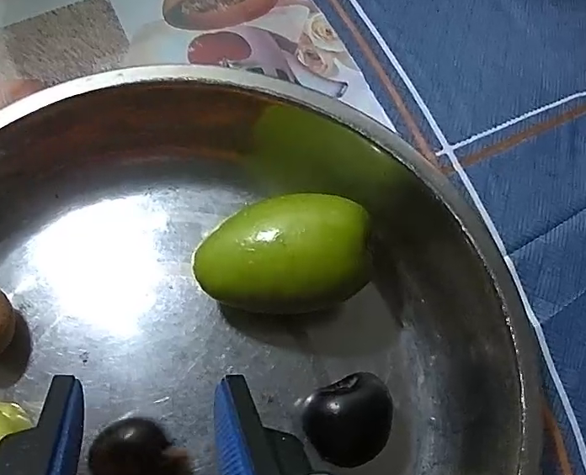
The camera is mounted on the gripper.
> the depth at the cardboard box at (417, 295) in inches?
Not in the image
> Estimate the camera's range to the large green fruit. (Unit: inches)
5.8 inches
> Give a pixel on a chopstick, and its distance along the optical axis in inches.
Can't see any chopstick
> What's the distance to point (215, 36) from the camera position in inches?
8.4 inches
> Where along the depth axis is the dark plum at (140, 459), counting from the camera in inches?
5.3 inches
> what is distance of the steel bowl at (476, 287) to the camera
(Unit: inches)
6.2 inches
